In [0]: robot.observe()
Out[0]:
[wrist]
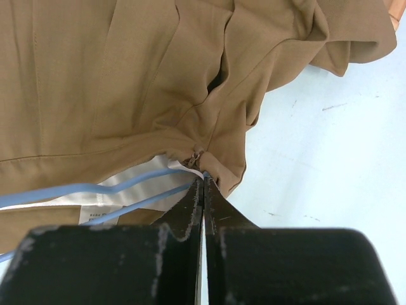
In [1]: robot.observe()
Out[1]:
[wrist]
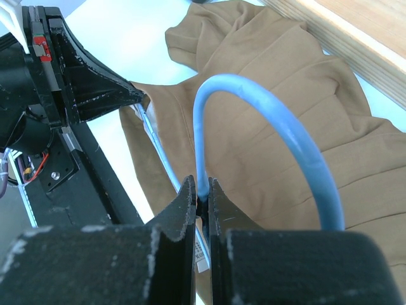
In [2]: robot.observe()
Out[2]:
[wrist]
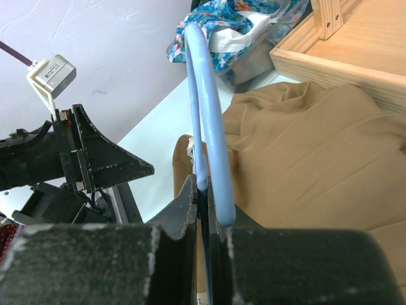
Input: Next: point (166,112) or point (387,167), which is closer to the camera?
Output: point (387,167)
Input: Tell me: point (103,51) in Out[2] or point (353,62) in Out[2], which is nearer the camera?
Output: point (353,62) in Out[2]
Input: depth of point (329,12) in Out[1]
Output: 13.0in
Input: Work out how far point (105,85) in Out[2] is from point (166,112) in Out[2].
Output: 7.1in
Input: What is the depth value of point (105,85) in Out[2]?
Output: 25.7in
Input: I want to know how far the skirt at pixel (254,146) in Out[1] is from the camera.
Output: 13.1in
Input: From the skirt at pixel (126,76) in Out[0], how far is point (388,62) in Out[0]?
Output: 11.8in
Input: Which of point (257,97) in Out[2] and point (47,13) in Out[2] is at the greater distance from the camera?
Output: point (47,13) in Out[2]
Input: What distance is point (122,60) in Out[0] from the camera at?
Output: 7.6in
